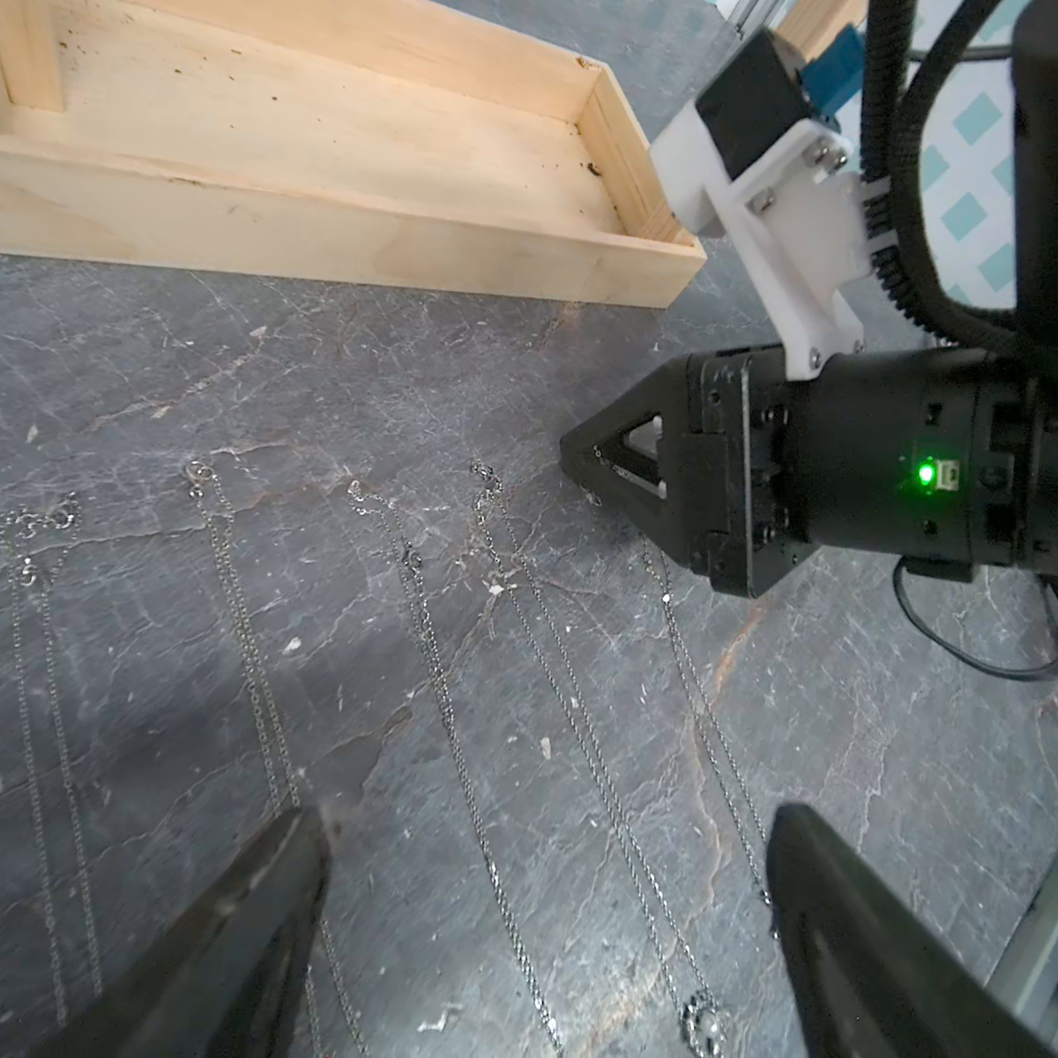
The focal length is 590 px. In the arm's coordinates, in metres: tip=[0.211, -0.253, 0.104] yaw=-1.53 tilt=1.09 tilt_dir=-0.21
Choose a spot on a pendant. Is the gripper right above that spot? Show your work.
Pendant: at (700, 1016)
Spot straight below the gripper: (393, 873)
Offset right in the image ≈ 0.103 m
Offset up in the image ≈ -0.035 m
Image right, in the arm's axes = (cos(yaw), sin(yaw)) = (cos(-1.53), sin(-1.53)) = (0.041, -0.999)
Image up, in the arm's axes = (-sin(yaw), cos(yaw)) = (0.999, 0.041)
Move = offset right × image right + offset up × image up = 0.103 × (0.041, -0.999) + (-0.035) × (0.999, 0.041) = (-0.031, -0.104) m
New position = tip + move = (0.211, -0.253) + (-0.031, -0.104) = (0.180, -0.357) m
Distance to move = √((-0.031)² + (-0.104)²) = 0.109 m
Lined up (within 0.02 m)? 0.109 ≥ 0.02, so no
